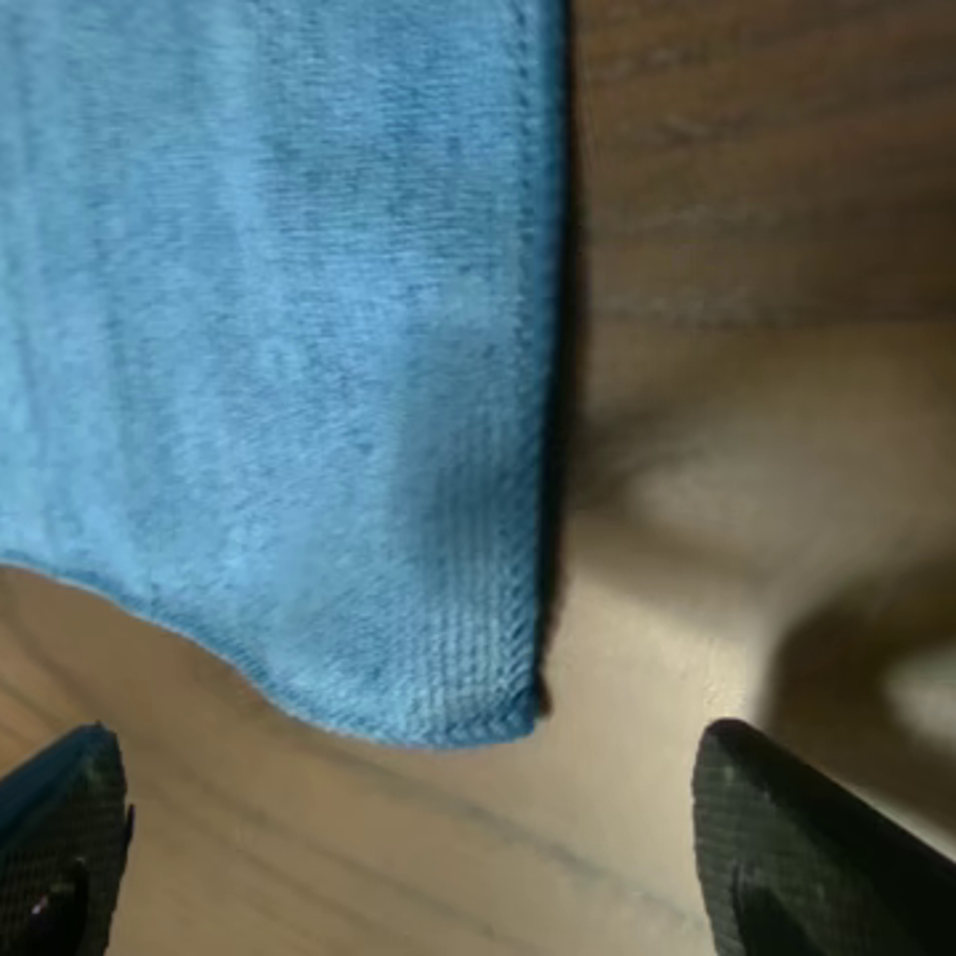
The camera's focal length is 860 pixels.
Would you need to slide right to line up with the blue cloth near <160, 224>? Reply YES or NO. NO.
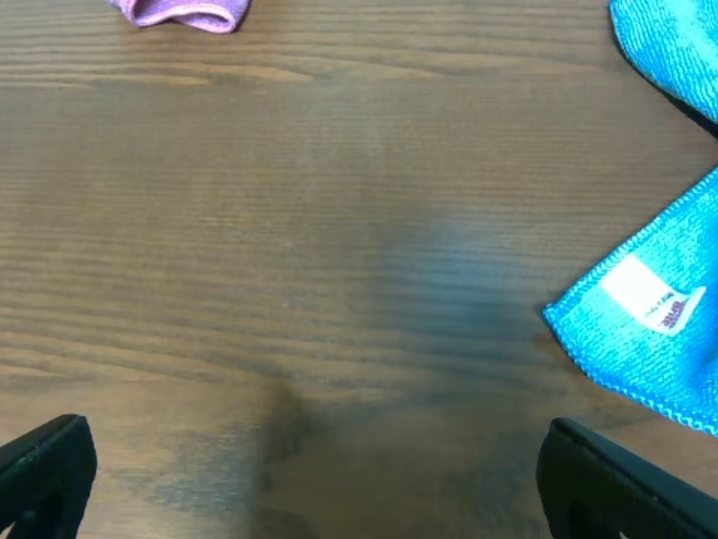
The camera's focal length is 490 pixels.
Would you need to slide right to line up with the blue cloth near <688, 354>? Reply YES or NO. YES.
